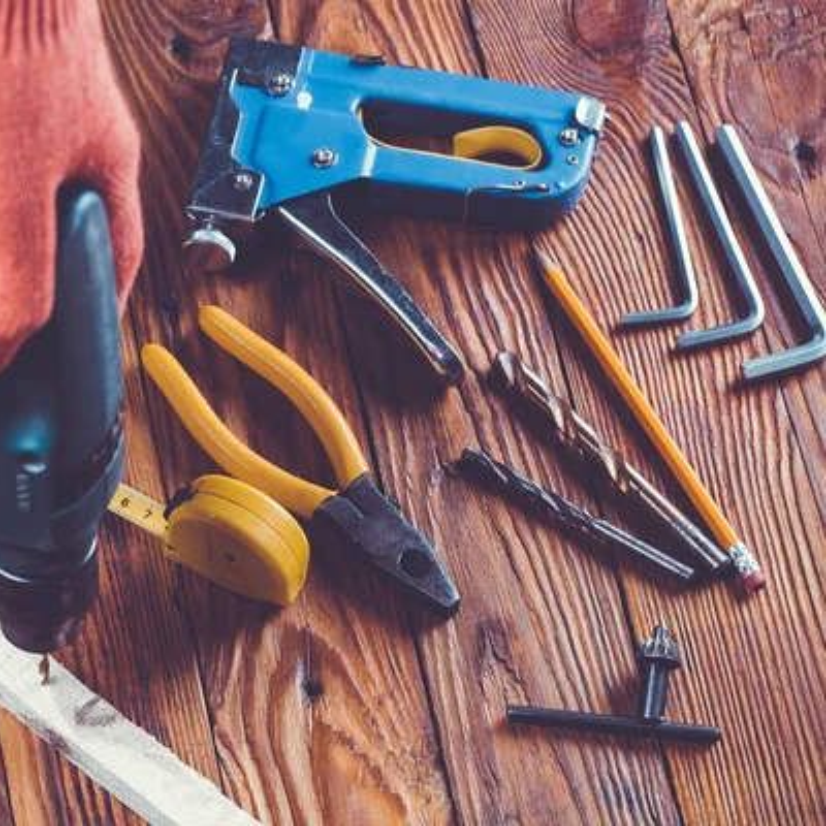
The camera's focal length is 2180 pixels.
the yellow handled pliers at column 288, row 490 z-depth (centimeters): 89.6
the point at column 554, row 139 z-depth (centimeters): 95.3
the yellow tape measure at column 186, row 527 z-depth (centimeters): 88.0
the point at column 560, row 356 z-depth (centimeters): 94.5
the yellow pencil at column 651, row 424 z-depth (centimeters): 91.9
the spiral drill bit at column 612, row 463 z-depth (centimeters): 90.4
